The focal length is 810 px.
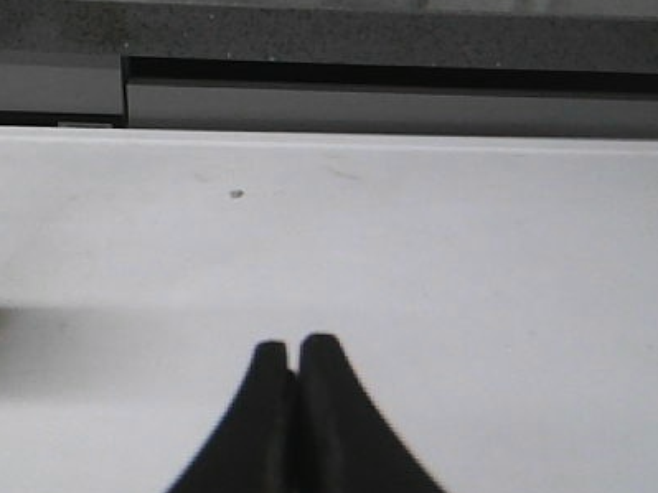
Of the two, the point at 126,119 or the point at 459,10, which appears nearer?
the point at 459,10

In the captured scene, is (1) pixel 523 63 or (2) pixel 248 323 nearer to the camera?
(2) pixel 248 323

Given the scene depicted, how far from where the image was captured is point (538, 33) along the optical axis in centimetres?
55.0

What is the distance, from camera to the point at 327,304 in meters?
0.42

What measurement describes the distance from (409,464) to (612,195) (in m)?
0.49

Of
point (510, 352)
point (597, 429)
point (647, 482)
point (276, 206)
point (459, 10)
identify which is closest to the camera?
point (647, 482)

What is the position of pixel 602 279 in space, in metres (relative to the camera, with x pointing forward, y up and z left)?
(0.454, -0.017, -0.149)

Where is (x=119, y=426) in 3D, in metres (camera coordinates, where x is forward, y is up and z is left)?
(0.342, -0.074, 0.087)

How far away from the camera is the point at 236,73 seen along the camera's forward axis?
1.946ft

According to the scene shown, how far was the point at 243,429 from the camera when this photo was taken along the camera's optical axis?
8.9 centimetres

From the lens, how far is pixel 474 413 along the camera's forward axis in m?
0.36

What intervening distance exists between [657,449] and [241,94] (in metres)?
0.36

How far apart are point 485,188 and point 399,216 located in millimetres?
72

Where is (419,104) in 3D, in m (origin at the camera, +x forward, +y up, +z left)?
(0.591, 0.104, -0.066)

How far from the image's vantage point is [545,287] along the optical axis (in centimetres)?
44.5

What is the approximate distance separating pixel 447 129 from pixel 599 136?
115mm

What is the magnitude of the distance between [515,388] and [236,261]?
162 mm

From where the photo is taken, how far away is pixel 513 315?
0.42m

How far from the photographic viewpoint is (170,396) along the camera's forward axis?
358 mm

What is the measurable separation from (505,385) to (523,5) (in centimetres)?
29.8

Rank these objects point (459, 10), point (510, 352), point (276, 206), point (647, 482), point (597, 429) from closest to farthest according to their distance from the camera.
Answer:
point (647, 482) → point (597, 429) → point (510, 352) → point (276, 206) → point (459, 10)

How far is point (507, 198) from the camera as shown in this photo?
525 millimetres

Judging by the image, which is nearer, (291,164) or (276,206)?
(276,206)
